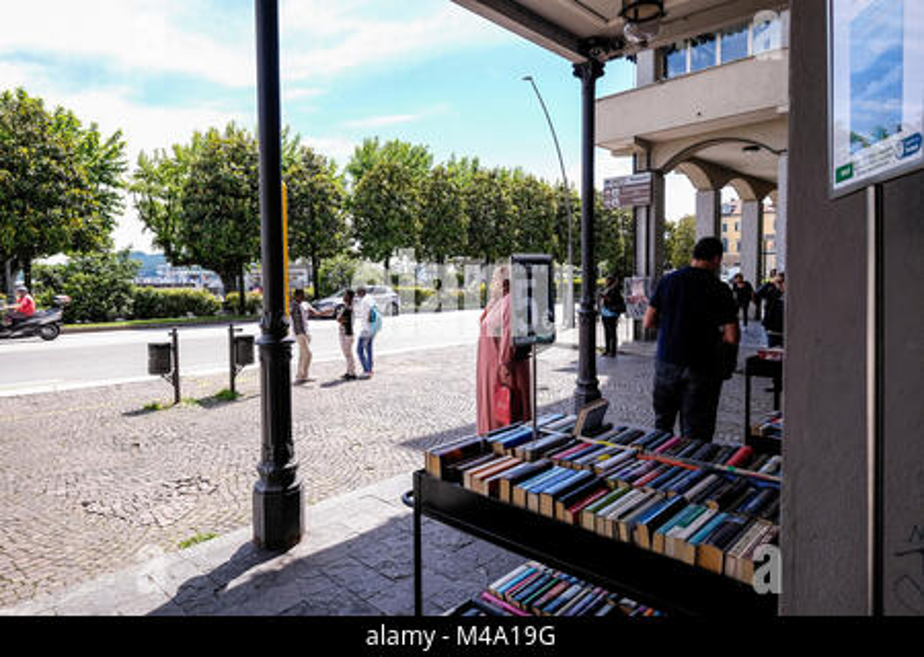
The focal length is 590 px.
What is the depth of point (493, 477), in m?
2.19
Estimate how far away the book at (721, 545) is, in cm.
166.7
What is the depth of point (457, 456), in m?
2.44
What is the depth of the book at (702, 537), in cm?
169.1
